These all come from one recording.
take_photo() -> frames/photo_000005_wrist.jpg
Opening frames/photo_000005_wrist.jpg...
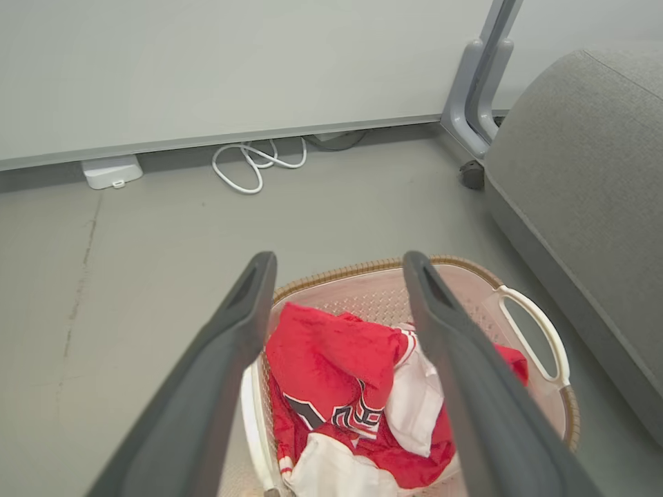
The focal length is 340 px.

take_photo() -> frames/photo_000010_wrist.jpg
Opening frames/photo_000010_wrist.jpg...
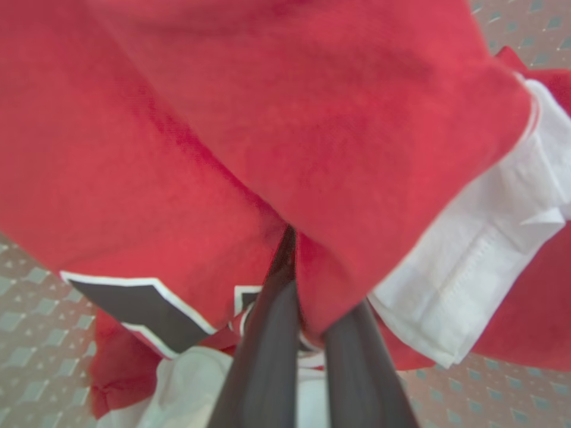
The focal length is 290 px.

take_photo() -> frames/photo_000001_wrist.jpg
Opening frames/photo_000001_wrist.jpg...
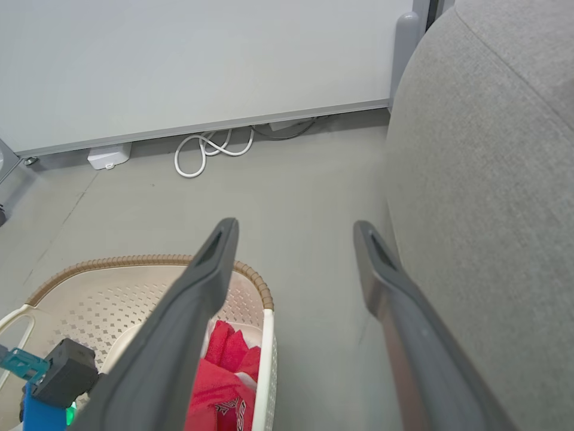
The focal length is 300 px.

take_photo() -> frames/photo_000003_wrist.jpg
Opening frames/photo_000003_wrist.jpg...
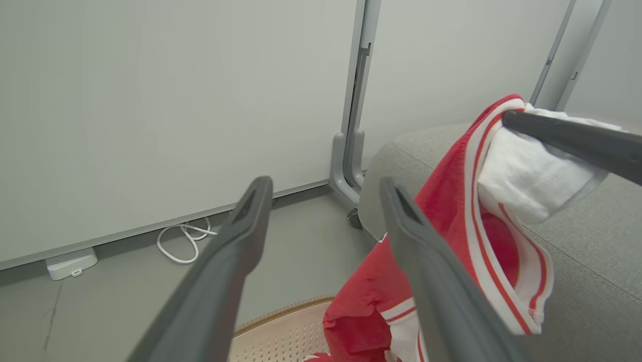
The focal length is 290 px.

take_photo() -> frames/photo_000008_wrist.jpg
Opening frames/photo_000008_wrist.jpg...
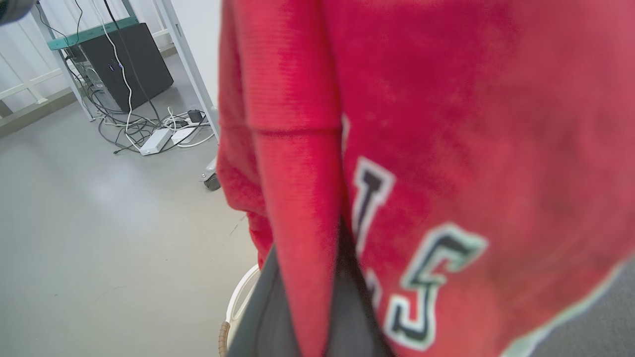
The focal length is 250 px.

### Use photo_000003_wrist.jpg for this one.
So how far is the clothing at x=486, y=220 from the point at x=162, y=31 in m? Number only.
0.619

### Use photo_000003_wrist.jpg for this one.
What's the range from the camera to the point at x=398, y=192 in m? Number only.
0.087

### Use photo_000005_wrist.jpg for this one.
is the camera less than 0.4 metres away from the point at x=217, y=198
no

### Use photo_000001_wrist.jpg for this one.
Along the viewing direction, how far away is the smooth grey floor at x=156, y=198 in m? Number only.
0.651

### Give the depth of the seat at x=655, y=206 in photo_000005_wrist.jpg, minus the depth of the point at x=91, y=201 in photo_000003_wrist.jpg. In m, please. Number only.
-0.299

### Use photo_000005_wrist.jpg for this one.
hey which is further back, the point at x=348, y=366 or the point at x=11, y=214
point at x=11, y=214

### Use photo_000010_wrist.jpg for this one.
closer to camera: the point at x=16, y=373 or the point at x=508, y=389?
point at x=16, y=373

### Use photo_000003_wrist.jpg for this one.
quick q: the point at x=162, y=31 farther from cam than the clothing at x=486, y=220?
yes

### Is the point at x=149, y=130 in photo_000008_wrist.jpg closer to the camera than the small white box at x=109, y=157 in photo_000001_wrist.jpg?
no

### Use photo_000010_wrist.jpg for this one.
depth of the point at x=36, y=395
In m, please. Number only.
0.105

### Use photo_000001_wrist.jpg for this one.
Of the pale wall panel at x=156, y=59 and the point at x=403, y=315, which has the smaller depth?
point at x=403, y=315

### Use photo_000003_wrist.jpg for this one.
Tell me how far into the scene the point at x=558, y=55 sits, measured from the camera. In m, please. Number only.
1.204

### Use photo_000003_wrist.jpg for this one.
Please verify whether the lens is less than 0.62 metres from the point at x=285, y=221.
no

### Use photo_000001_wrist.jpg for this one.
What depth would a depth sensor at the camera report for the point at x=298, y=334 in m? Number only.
0.420

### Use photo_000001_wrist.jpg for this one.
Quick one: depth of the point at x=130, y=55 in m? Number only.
0.552

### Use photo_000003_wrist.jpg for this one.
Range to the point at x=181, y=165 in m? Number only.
0.678

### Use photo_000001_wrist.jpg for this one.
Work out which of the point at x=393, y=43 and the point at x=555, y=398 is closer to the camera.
point at x=555, y=398

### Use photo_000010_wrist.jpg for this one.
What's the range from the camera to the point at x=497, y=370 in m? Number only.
0.148

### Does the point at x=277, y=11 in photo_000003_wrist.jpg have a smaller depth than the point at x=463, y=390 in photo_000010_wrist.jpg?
no

